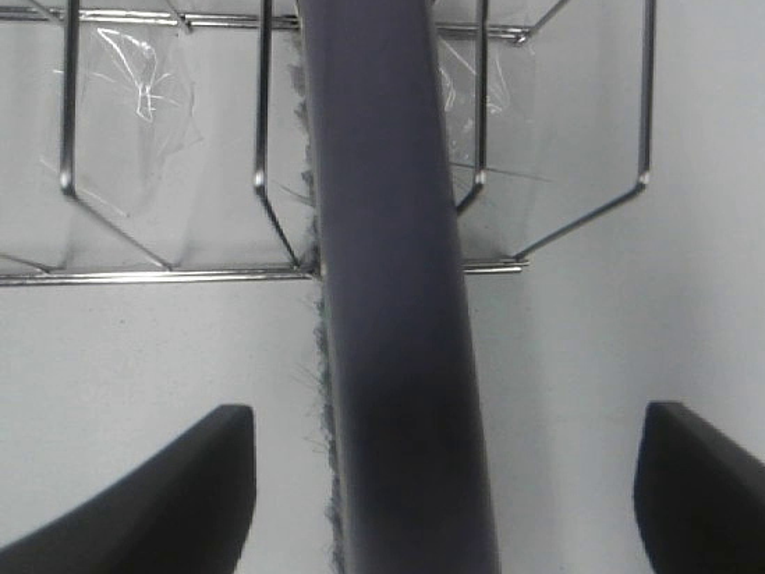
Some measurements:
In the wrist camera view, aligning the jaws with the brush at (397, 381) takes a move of one centimetre to the left and zero centimetres up.
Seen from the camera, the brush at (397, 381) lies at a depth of fourteen centimetres.
